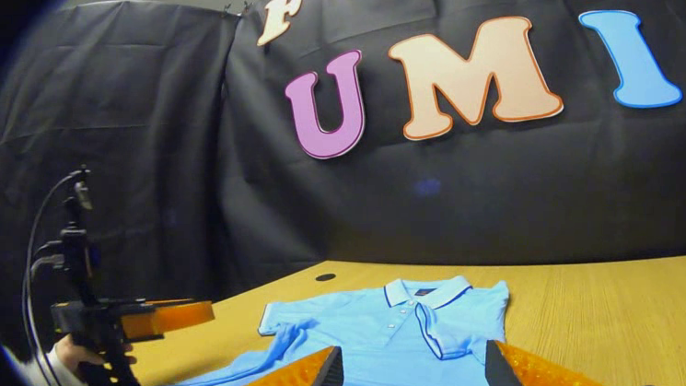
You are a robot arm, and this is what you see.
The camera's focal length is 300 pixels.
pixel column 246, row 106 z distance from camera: 99.2 cm
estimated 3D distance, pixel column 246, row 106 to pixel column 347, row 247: 67.0 cm
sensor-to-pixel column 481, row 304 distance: 39.9 cm
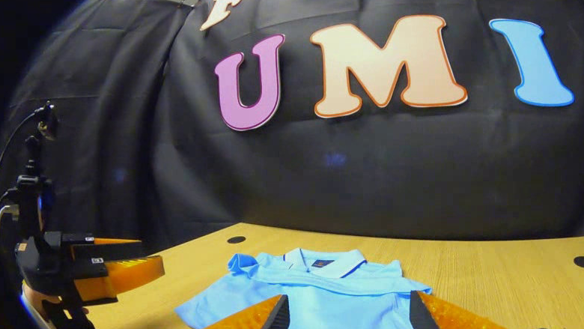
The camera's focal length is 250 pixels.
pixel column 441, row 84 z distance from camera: 44.1 cm
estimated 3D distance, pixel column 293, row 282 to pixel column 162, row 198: 80.1 cm
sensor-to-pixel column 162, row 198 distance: 92.5 cm
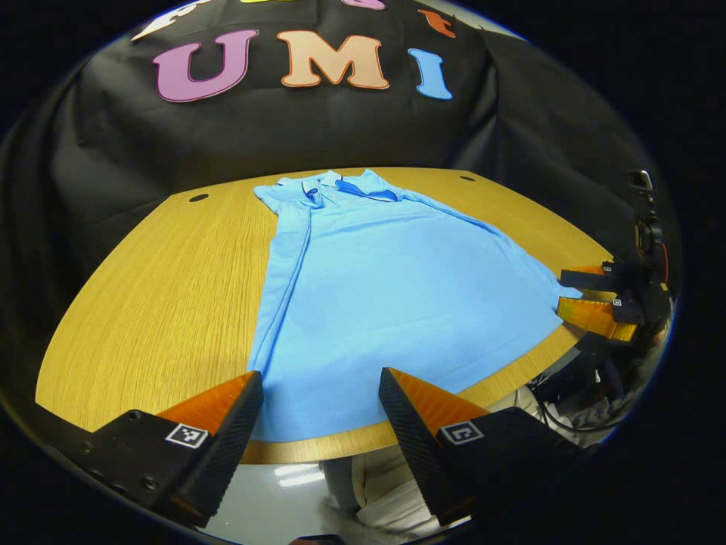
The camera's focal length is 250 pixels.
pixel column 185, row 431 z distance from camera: 5.1 cm
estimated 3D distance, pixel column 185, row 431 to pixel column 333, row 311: 16.5 cm
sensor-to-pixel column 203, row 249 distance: 28.5 cm
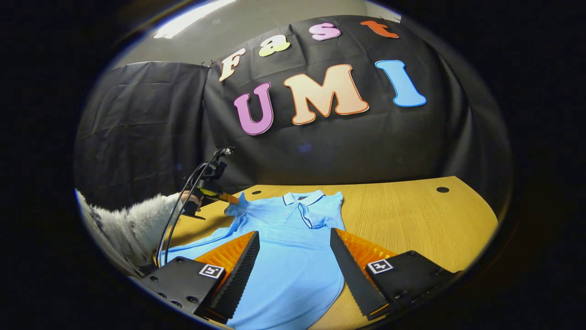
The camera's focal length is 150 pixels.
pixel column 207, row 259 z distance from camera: 7.4 cm
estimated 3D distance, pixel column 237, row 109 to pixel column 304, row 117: 45.8 cm
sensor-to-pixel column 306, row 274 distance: 19.9 cm
